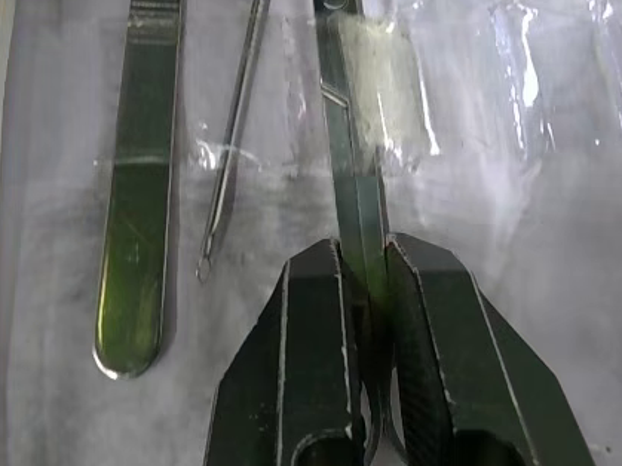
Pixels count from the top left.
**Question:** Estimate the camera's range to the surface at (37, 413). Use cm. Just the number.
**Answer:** 9.2

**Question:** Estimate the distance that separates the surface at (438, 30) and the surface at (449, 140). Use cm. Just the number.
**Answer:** 2.5

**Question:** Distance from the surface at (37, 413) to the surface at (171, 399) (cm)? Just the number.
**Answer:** 2.1

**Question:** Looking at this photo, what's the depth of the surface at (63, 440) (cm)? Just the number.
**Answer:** 9.2

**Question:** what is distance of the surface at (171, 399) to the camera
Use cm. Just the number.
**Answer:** 9.6

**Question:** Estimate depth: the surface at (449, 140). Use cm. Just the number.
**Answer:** 11.0

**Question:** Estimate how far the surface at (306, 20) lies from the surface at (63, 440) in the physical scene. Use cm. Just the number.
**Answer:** 8.9

